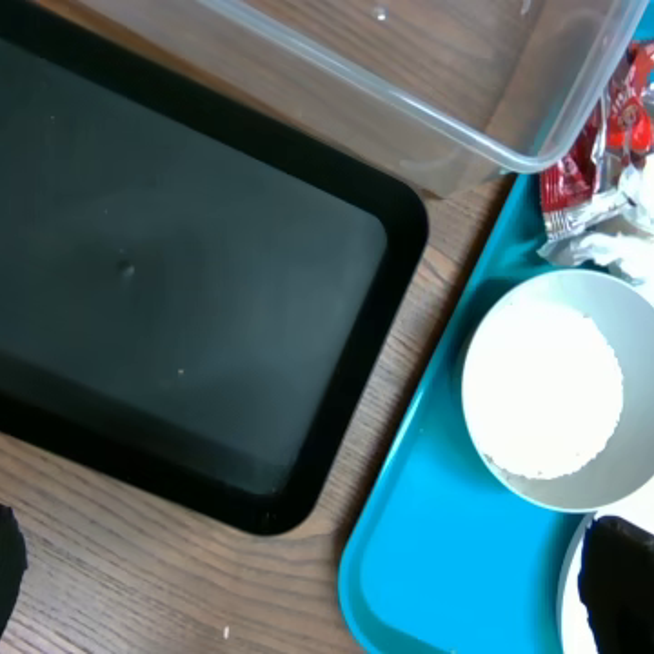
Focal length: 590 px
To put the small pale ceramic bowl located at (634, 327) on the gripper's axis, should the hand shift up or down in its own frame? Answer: Down.
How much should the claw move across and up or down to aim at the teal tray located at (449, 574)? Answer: Right 8.2 cm / down 19.5 cm.
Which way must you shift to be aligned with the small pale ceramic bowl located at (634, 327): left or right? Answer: Right.
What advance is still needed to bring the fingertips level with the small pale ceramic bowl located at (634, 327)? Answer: Around 21.1 cm.
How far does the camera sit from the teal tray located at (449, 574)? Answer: Around 32.8 cm.
